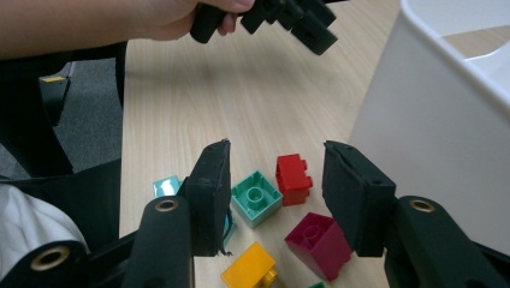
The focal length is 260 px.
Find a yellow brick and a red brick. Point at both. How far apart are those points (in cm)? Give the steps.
Yellow brick: at (249, 270), depth: about 16.4 cm
Red brick: at (291, 179), depth: about 20.3 cm
Difference across the image: about 6.1 cm
Depth difference = 20.3 - 16.4 = 3.9 cm
Straight-line distance = sqrt(difference across the image^2 + depth difference^2) = sqrt(6.1^2 + 3.9^2) = 7.2 cm
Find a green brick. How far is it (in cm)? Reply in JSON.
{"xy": [256, 198], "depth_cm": 21.4}
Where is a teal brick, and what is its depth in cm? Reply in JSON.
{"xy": [167, 185], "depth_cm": 20.0}
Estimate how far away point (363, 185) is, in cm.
7.1
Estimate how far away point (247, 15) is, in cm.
23.7
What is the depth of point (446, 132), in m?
0.11
